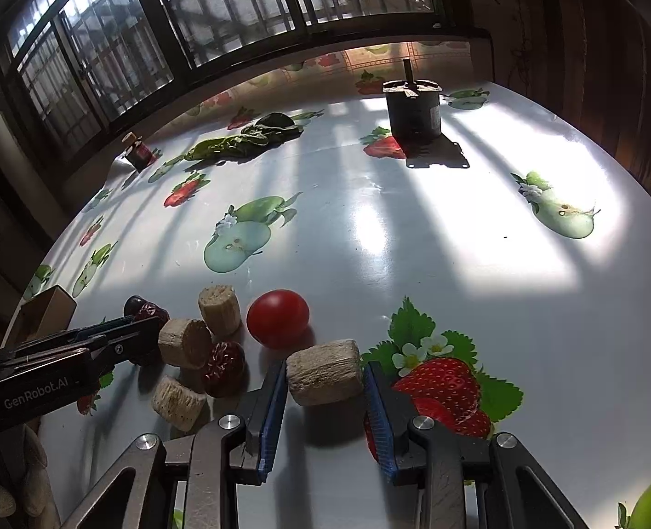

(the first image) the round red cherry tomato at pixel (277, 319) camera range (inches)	5
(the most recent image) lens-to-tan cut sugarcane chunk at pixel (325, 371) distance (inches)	4
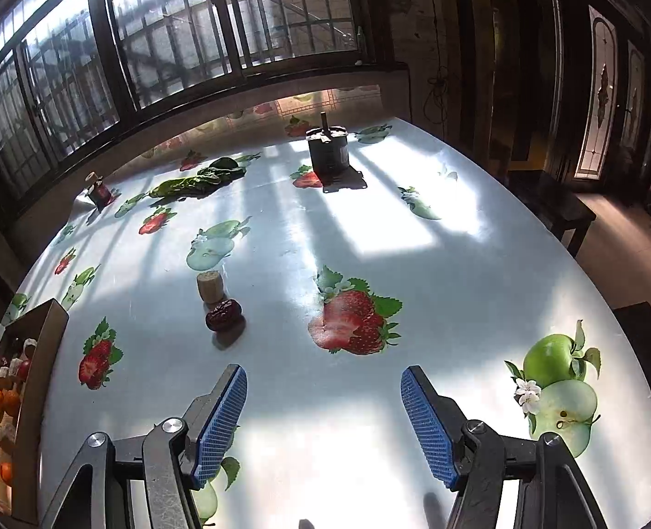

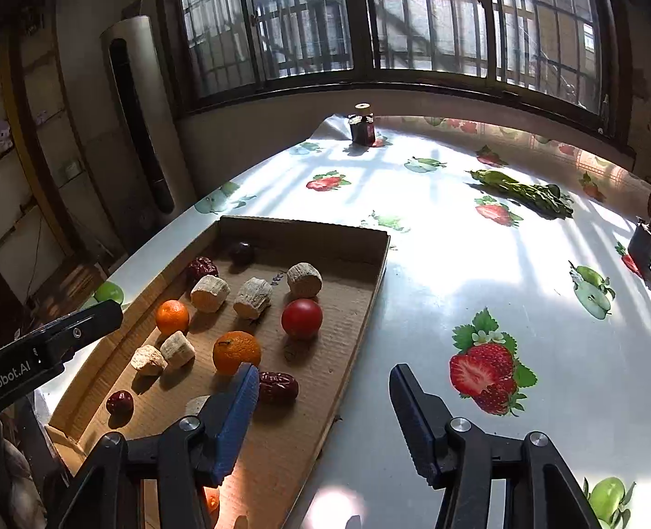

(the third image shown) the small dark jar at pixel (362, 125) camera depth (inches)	23
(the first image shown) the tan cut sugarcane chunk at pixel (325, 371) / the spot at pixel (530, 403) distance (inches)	4
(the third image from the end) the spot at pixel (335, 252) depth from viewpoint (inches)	7
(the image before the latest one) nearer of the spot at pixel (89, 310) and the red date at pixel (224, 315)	red date at pixel (224, 315)
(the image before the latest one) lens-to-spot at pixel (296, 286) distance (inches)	10
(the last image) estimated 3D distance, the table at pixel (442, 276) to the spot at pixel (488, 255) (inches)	3
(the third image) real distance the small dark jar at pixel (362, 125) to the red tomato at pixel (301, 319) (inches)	21
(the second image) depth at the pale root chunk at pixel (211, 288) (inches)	9
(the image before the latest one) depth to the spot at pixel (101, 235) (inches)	17
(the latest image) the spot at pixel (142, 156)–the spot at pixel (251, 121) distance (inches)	30
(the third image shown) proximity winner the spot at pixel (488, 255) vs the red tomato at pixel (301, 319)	red tomato at pixel (301, 319)
